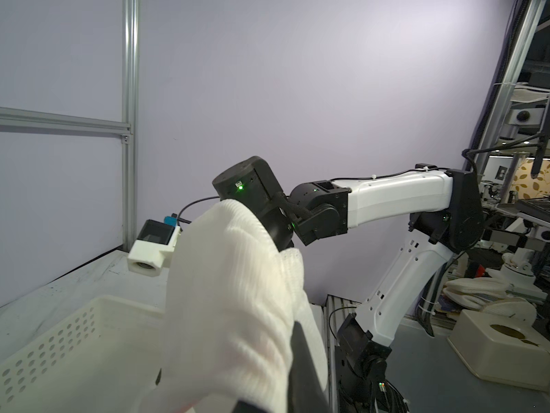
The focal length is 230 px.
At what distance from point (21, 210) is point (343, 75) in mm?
815

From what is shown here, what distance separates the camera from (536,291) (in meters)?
0.950

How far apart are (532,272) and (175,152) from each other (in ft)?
5.045

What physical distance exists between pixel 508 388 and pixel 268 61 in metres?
0.983

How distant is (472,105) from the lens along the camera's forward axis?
1.883 feet

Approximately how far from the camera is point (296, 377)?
66mm

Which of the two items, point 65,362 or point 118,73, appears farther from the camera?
point 118,73

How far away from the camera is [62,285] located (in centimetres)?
62.1

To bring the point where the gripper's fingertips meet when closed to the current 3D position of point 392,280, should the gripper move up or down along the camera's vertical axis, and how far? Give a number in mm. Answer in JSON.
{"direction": "down", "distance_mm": 74}

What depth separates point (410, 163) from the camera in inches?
24.86

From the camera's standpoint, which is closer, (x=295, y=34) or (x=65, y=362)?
(x=65, y=362)

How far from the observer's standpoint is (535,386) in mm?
540

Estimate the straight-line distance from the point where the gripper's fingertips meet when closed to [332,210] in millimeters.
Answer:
204

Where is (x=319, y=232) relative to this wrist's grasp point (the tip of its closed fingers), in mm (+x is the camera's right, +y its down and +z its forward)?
(52, -19, 192)

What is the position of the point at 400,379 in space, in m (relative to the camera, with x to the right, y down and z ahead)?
(0.288, 0.369, 0.519)

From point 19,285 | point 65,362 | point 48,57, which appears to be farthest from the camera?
point 19,285

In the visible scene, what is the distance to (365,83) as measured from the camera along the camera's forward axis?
0.602m

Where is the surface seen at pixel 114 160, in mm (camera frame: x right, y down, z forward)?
(-499, -134, 746)

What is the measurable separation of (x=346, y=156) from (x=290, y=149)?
0.530 ft

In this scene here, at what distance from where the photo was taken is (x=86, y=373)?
17.02 inches

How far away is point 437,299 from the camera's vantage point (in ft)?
2.253

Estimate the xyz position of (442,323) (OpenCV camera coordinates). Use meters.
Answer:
(0.537, 0.350, 0.719)

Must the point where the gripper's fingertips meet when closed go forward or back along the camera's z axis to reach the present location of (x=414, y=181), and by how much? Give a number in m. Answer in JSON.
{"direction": "forward", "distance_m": 0.227}

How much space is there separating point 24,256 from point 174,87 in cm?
53.9

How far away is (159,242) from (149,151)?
634mm

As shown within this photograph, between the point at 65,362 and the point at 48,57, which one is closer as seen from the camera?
the point at 65,362

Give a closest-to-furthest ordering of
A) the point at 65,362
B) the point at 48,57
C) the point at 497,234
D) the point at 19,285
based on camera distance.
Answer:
the point at 65,362 < the point at 48,57 < the point at 19,285 < the point at 497,234
